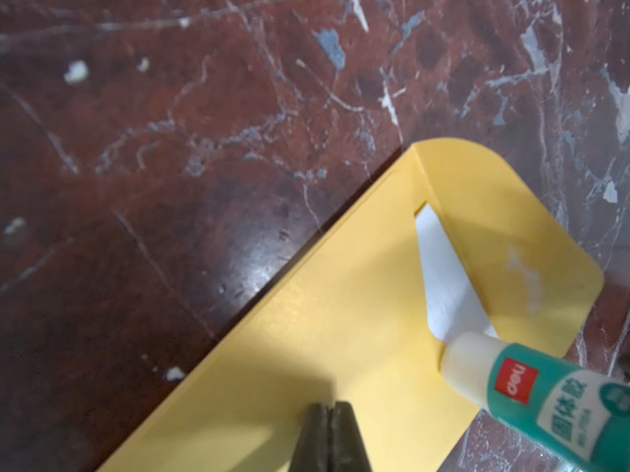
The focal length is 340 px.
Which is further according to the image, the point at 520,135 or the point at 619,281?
the point at 619,281

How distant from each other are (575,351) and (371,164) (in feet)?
0.547

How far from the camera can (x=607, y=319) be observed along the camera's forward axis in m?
0.184

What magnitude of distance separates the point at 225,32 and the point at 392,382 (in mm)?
100

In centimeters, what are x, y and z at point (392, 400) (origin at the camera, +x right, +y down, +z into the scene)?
(2.5, 5.0, 10.9)

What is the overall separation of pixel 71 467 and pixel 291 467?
45 millimetres

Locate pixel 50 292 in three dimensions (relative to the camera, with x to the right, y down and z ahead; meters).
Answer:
(-0.048, 0.010, 0.063)

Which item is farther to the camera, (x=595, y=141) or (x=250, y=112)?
(x=595, y=141)

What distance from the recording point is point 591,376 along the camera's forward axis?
83 mm

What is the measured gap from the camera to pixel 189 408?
7.9 cm

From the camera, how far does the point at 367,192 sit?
0.088 m

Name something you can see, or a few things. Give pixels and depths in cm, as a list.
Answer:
- white-and-teal glue stick (579,408): 7.9 cm

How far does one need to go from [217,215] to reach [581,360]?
21.0 centimetres

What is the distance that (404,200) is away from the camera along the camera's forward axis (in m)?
0.092

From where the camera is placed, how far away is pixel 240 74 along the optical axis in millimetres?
69

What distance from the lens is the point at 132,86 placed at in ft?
0.202

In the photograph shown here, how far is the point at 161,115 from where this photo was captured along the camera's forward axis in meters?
0.065

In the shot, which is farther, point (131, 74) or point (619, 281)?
point (619, 281)
